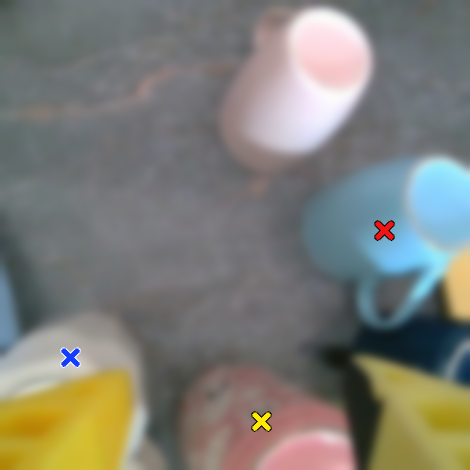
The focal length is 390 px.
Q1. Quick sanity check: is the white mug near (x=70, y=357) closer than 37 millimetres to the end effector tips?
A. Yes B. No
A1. B

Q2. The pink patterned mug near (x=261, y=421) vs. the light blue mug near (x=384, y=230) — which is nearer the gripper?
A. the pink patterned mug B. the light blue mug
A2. A

